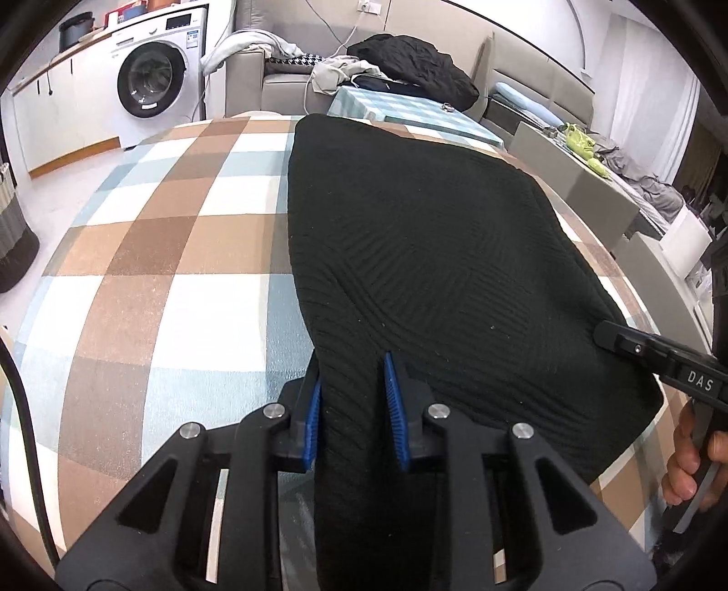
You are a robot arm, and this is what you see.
**Question:** What is the Euclidean distance between the checked tablecloth seen at (150, 255) and pixel (504, 194) in centimetres?
**Answer:** 29.3 cm

**Question:** Pixel (303, 460) to pixel (287, 141), how far in centimetres?
**Answer:** 34.5 cm

**Question:** What's the camera depth reading for the checked tablecloth seen at (150, 255) in centimetres?
**Answer:** 15.9 cm

**Question:** Of pixel (498, 111) and pixel (303, 460), which sits deeper in the scene?
**Answer:** pixel (498, 111)

**Question:** Let me know the depth of pixel (380, 160). Give it in centimetres.
**Answer:** 21.6 cm

**Question:** Pixel (504, 194) is how far from the camera in centimetres?
**Answer:** 21.9 cm

**Question:** How far from the camera would you say pixel (401, 168) is in centimetres?
**Answer:** 21.6 cm

